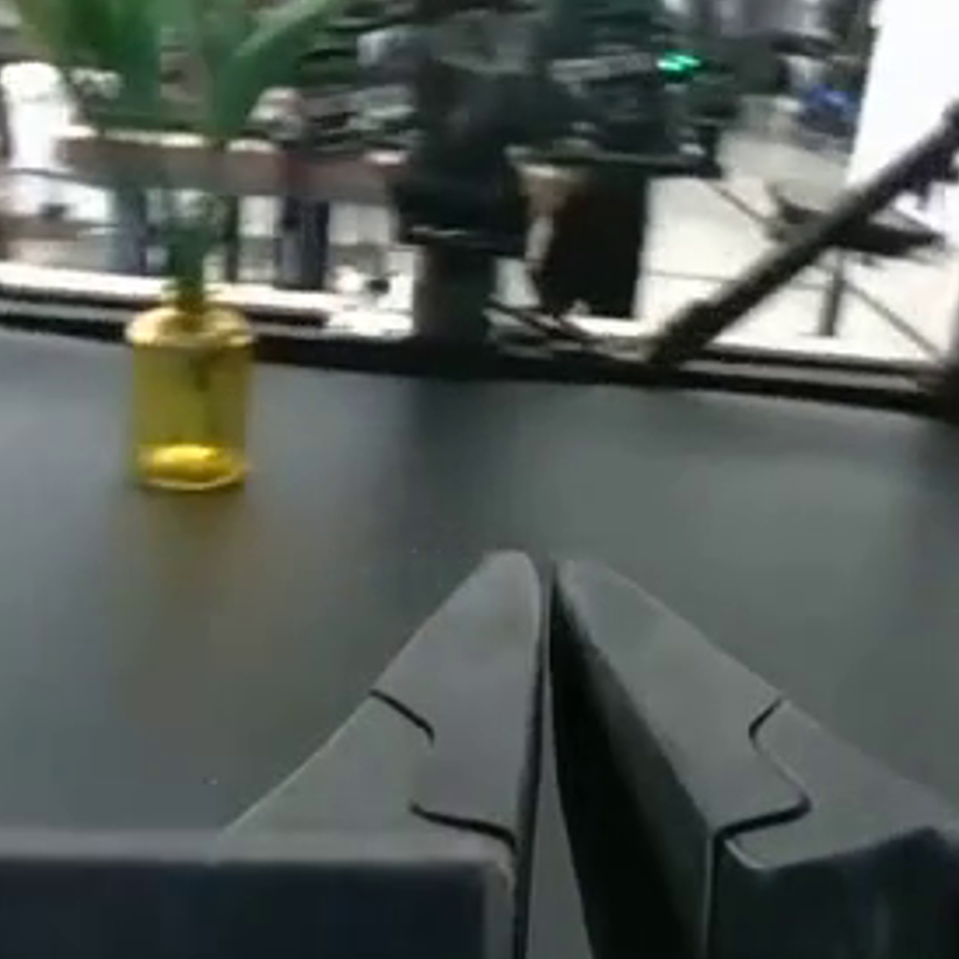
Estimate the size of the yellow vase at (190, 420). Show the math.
Actual size ≈ 8.8 cm
Endpoints: (190, 309), (190, 488)
Apparent size = 488 − 309 = 179 px
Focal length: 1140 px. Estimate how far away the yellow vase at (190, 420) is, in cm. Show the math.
Depth = focal length × actual size ÷ apparent size = 1140 × 8.8 ÷ 179 = 56.0 cm
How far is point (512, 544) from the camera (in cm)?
53.7
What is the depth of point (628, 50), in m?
0.580
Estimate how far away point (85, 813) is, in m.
0.349
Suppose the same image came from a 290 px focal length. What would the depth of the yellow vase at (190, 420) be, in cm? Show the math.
Depth = focal length × actual size ÷ apparent size = 290 × 8.8 ÷ 179 = 14.3 cm
